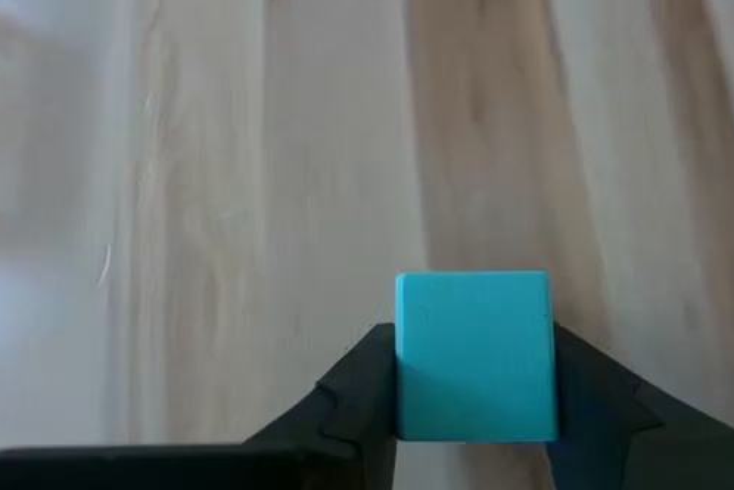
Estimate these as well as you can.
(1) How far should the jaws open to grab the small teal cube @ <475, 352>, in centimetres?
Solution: 2.8
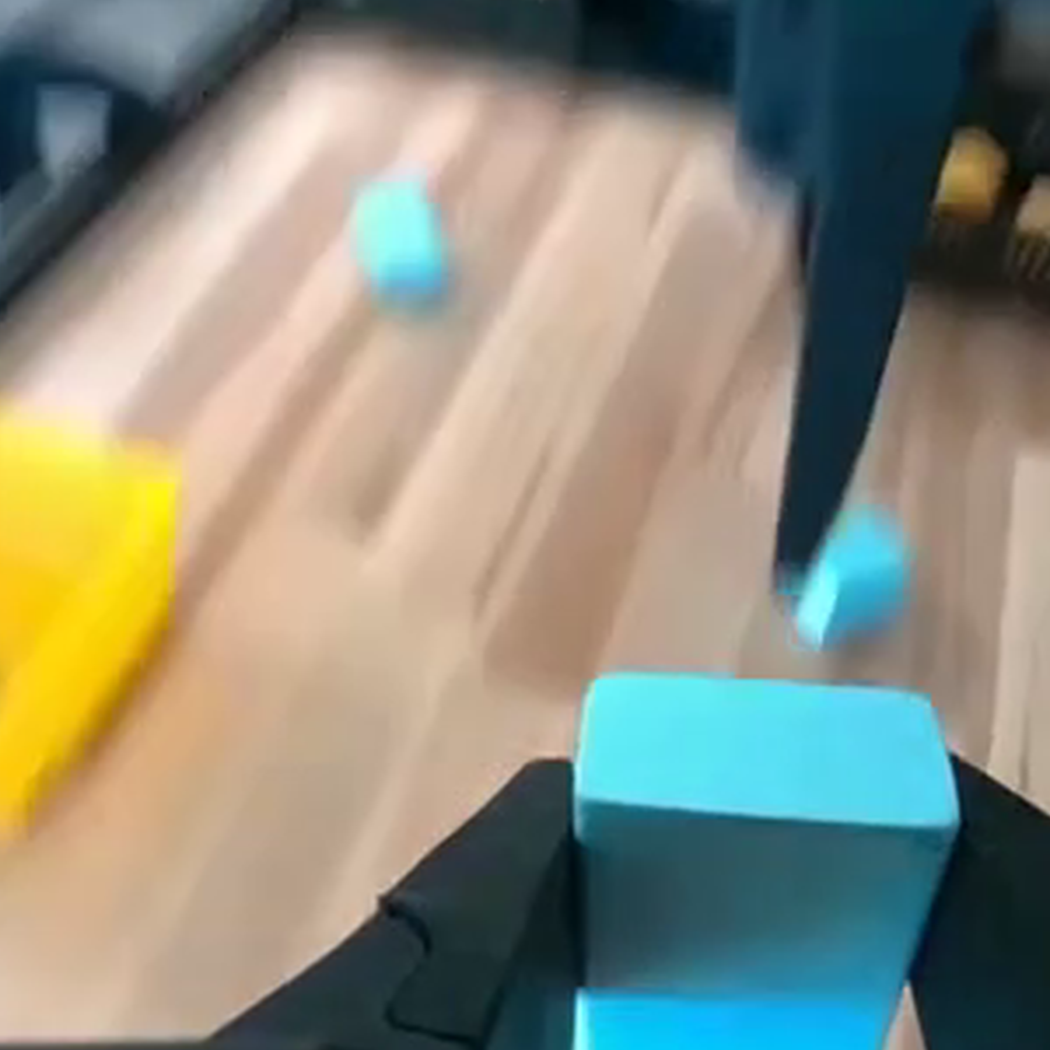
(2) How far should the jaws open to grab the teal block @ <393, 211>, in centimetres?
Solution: 4.1
